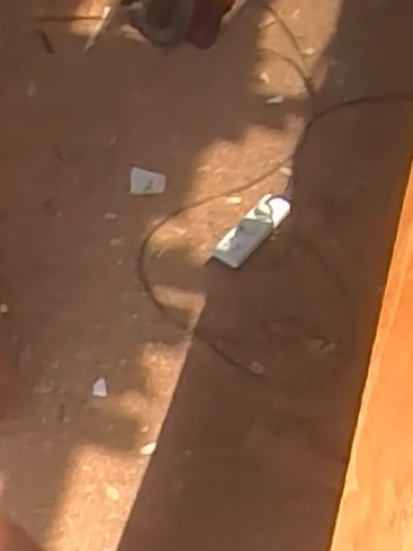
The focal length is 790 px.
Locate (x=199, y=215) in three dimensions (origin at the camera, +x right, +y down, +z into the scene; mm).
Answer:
(-14, -121, 1617)

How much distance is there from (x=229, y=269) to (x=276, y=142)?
0.35 metres

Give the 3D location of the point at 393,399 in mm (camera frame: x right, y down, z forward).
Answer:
(125, 83, 525)

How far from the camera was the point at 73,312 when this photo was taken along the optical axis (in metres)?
1.50

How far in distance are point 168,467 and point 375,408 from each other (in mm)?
853

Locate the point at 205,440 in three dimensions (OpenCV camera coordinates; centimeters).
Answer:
(-0.2, 28.5, 134.9)

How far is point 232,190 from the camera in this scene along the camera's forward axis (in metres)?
1.66

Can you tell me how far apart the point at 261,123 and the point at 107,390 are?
2.447ft

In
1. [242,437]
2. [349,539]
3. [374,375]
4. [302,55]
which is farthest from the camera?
[302,55]

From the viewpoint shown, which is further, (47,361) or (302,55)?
(302,55)

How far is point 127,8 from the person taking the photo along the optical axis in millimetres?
1944

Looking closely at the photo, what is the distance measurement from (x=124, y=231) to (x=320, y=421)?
22.10 inches

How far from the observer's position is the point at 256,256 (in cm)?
156.9

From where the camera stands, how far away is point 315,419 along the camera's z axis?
1.35m

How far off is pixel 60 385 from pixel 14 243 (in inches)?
17.05

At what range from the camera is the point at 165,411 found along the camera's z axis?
1.38 m

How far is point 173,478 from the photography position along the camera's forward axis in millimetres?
1319

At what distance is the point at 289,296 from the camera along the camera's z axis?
152.7 cm

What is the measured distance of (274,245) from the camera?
1.60 m

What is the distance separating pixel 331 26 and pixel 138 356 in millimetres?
1047

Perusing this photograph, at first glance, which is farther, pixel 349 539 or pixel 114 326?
pixel 114 326

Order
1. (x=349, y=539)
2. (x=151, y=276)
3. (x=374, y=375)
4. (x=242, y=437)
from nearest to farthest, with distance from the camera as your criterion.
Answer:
(x=349, y=539), (x=374, y=375), (x=242, y=437), (x=151, y=276)

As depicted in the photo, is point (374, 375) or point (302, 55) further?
point (302, 55)
